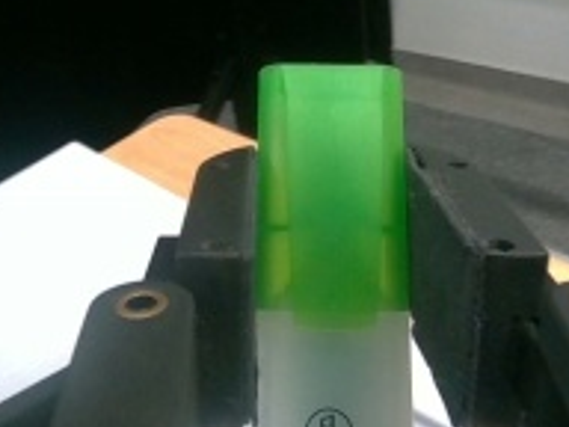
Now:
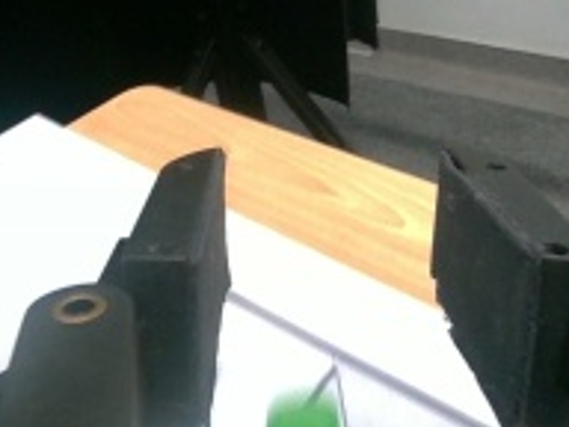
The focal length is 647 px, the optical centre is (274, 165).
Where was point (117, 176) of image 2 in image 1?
[149, 204]
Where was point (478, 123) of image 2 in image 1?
[492, 146]
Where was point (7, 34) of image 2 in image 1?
[37, 54]
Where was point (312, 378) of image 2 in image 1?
hidden
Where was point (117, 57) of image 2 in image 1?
[140, 77]
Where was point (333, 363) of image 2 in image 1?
hidden
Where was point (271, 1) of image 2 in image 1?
[291, 24]
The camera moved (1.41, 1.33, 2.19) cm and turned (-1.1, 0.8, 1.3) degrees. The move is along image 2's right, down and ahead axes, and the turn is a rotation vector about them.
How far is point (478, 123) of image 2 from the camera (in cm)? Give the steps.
Match in image 1: (492, 146)
Lens distortion: small
With the camera's turn undone = (492, 146) rotated by (1.1, -0.8, -1.3) degrees = (482, 129)
Shift in y = 129 - 123 = 6 px, too small to triangulate
Depth ≈ 151.8 cm
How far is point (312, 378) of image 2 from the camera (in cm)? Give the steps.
Match in image 1: hidden, so can't triangulate
Depth ≈ 27.1 cm
